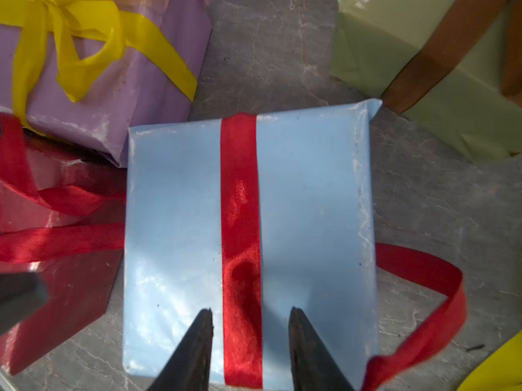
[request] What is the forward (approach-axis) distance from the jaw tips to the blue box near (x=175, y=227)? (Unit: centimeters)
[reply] 3.8
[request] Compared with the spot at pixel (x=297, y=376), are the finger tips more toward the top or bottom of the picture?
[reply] top
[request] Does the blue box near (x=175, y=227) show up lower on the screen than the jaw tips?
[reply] no
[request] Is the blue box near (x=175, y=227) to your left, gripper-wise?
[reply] yes
